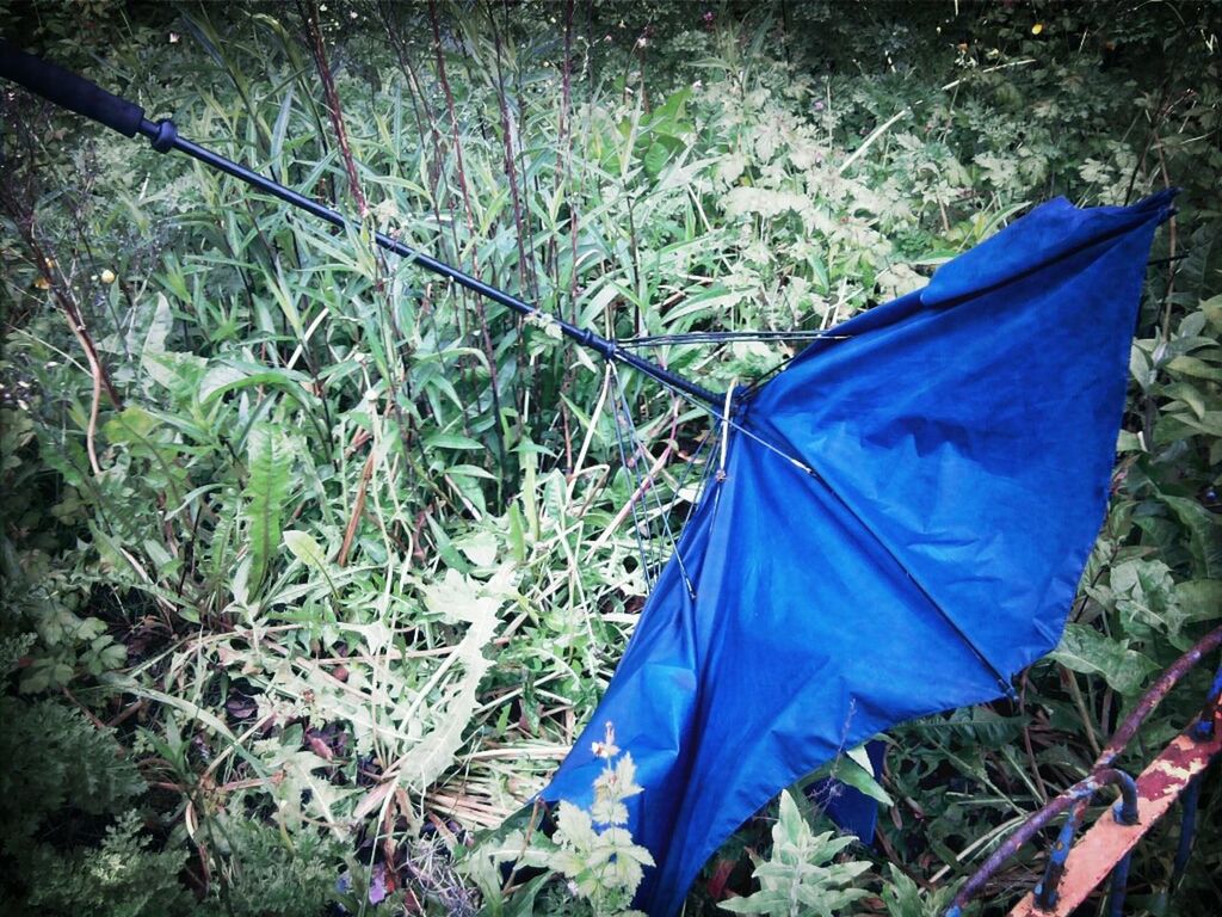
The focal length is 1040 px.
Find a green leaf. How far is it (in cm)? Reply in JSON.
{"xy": [265, 496], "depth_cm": 88.1}
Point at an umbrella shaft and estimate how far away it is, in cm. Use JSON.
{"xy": [403, 251], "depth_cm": 87.4}
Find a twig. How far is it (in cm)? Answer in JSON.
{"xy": [356, 510], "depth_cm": 94.5}
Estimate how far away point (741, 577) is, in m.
0.777
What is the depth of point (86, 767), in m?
0.706
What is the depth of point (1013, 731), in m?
0.848
